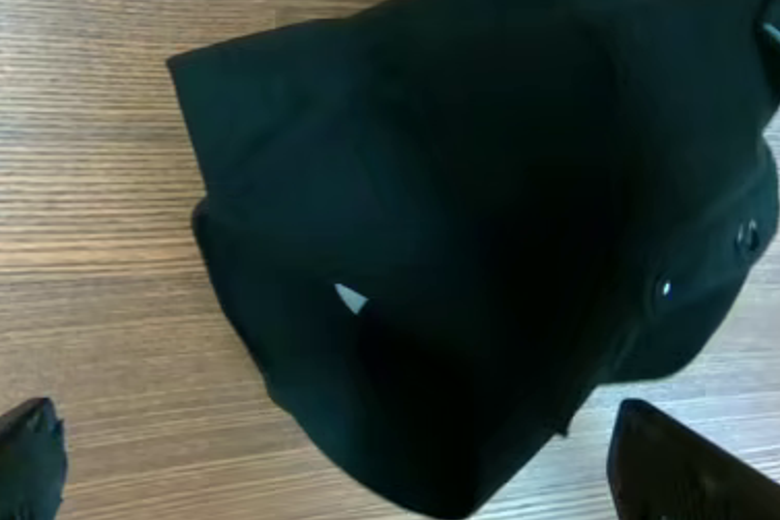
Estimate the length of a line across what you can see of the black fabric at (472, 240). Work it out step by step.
Actual span ≈ 19.2 cm
Edges: (228, 314), (769, 151)
Span in pixels = sqrt((769 - 228)^2 + (314 - 151)^2) = 565 px
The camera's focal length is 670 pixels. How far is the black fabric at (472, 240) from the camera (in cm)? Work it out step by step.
Distance from the camera = focal length * actual span / span in pixels = 670 * 19.2 / 565 = 22.8 cm
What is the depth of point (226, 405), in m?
0.275
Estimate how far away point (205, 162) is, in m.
0.250
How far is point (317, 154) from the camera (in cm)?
25.2
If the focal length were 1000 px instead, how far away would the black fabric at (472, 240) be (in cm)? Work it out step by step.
Distance from the camera = focal length * actual span / span in pixels = 1000 * 19.2 / 565 = 34.0 cm
